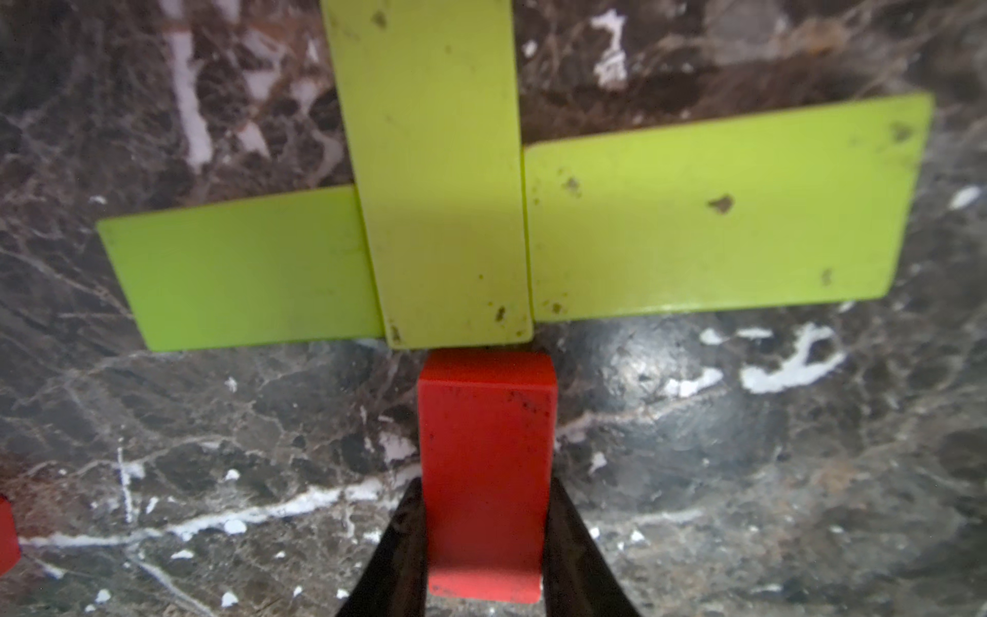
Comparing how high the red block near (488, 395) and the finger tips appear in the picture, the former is higher.
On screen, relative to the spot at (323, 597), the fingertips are higher.
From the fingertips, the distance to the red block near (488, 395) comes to 40 millimetres.
